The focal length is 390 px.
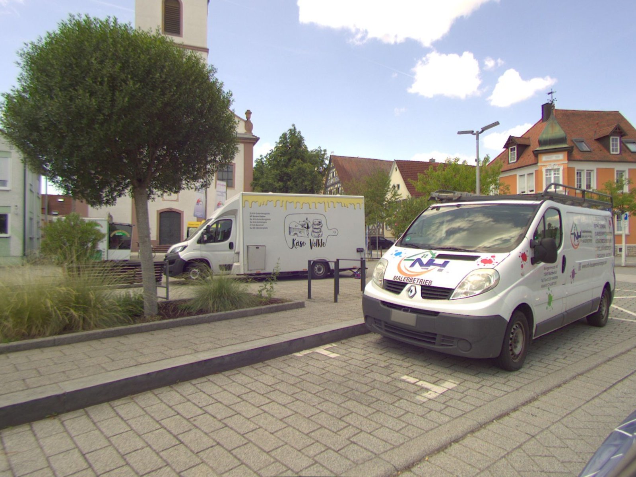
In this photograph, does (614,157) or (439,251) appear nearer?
(439,251)

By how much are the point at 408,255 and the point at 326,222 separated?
27.4 feet

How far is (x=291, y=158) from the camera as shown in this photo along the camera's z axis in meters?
39.7

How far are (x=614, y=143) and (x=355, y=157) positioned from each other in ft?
130

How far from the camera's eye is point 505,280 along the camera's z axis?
13.9ft

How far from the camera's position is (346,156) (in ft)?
221

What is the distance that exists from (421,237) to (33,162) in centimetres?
546

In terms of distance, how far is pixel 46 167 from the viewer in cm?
538

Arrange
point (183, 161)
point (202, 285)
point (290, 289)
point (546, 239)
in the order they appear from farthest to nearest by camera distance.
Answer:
point (290, 289) > point (202, 285) > point (183, 161) > point (546, 239)

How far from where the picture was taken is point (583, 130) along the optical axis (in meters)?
35.0

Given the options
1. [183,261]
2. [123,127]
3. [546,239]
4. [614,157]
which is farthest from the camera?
[614,157]

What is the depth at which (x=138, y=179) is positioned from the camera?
6.21 meters

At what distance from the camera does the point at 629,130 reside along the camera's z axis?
33261mm

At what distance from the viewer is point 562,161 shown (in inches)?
1255

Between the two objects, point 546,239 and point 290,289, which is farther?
point 290,289

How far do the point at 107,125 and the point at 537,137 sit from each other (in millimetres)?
39379

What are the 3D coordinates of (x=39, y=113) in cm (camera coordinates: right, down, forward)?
(-352, -152, 491)

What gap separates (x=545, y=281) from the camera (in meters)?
4.84

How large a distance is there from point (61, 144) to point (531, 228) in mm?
5873

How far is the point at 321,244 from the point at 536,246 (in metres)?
9.06

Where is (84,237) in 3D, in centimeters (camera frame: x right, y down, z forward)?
(-787, -2, 1315)

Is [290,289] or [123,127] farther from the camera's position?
[290,289]

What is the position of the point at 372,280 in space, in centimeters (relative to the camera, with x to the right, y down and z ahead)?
(74, 54, 531)
